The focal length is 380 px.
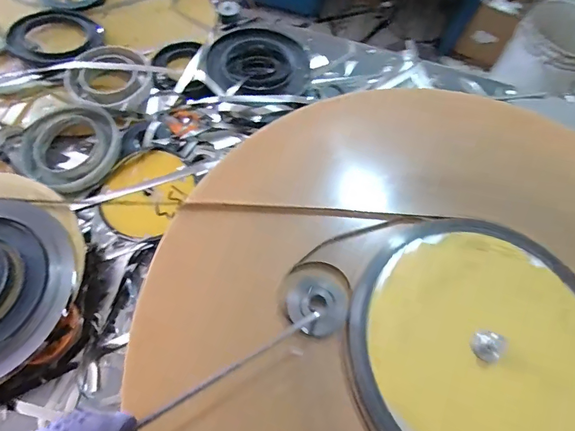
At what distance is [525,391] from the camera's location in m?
0.44

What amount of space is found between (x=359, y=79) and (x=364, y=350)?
1.675 ft

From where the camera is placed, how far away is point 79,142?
2.043ft

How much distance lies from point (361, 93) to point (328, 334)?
0.44 meters

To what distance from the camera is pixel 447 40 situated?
6.025ft

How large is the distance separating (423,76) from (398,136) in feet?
0.46

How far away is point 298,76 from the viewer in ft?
2.27

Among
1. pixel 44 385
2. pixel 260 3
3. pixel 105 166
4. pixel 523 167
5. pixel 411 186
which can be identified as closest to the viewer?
pixel 44 385

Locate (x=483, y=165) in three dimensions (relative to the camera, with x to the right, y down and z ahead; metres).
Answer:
(0.351, -0.090, 0.682)

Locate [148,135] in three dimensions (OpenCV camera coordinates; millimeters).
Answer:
(-224, -129, 613)

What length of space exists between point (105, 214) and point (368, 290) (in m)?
0.39

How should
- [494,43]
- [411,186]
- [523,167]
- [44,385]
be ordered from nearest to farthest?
[44,385], [523,167], [411,186], [494,43]

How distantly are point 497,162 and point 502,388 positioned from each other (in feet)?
1.29

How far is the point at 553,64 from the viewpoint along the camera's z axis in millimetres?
1364

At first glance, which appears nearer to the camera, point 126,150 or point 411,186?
point 126,150

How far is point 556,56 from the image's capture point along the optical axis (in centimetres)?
135.2

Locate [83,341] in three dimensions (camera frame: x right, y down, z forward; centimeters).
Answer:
(-26.0, 16.0, 48.5)

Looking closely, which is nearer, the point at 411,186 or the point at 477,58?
the point at 411,186

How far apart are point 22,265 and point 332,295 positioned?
379mm

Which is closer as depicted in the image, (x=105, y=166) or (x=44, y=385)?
(x=44, y=385)

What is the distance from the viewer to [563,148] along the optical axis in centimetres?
60.6

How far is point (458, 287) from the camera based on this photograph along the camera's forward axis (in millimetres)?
494

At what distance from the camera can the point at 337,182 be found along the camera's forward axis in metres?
0.74
